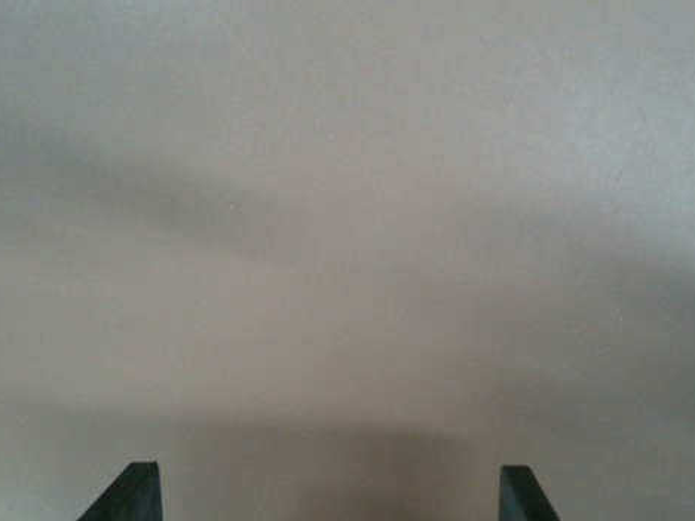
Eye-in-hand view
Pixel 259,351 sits 38.7 cm from the camera.
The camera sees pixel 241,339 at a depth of 38.4 cm.
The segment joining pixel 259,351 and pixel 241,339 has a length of 1.4 cm.
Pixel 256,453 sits 41.1 cm from the camera.
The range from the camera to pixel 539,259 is 36.3 cm.
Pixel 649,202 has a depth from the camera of 35.0 cm.
